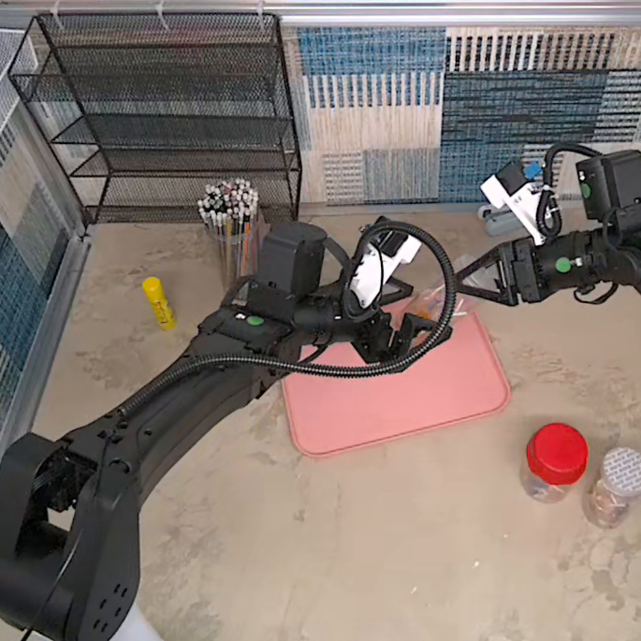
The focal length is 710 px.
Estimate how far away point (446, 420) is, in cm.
97.2
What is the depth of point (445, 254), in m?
0.634
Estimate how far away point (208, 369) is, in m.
0.579
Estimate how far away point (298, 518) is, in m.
0.892
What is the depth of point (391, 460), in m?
0.946
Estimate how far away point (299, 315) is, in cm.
71.6
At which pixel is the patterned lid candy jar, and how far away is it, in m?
(626, 473), 0.805 m
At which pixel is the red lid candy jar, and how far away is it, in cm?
(558, 453), 85.1 cm
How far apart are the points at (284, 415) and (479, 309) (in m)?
0.334
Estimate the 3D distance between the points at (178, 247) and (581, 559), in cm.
78.1
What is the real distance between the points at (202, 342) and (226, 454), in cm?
37.8
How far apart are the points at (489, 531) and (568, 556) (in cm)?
9.7
